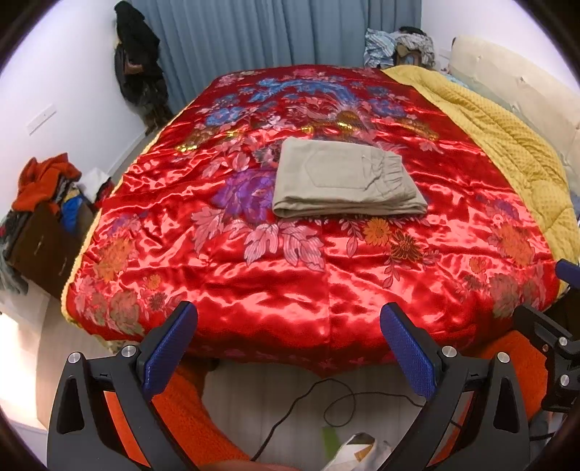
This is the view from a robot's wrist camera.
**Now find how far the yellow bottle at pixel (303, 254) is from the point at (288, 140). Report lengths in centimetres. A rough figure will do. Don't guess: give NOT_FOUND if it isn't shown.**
NOT_FOUND

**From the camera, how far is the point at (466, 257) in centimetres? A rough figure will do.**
31 cm.

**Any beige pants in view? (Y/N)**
Y.

